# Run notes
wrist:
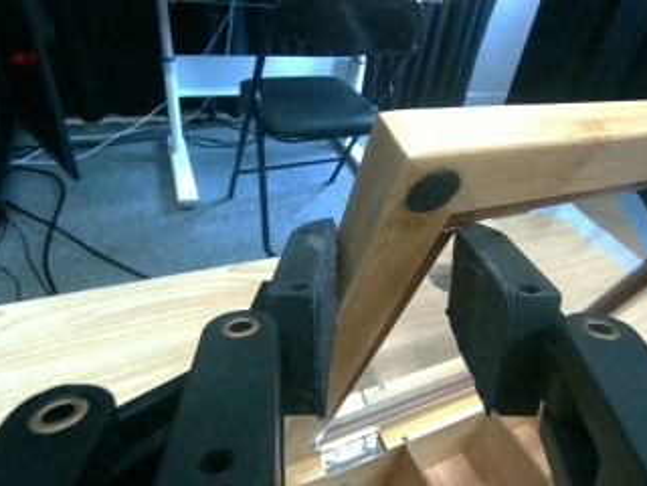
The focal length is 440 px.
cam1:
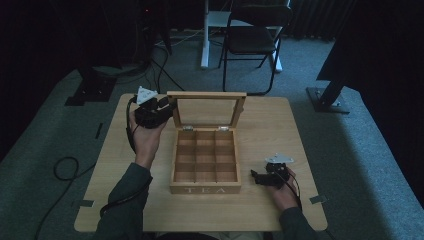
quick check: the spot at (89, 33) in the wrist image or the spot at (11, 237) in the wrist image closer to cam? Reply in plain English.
The spot at (11, 237) in the wrist image.
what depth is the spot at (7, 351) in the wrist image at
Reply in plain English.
Approximately 0.37 m.
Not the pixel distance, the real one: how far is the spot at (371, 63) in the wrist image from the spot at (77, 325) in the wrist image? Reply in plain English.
roughly 1.83 m
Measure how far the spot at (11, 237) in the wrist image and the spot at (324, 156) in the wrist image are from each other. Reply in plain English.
Just about 1.13 m.
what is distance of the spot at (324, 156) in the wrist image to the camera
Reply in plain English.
Depth: 1.89 m.
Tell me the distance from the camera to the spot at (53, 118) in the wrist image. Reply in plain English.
I'd estimate 1.29 m.
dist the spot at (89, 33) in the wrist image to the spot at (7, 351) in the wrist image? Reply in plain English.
I get 1.74 m.
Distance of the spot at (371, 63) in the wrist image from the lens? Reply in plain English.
Approximately 1.95 m.
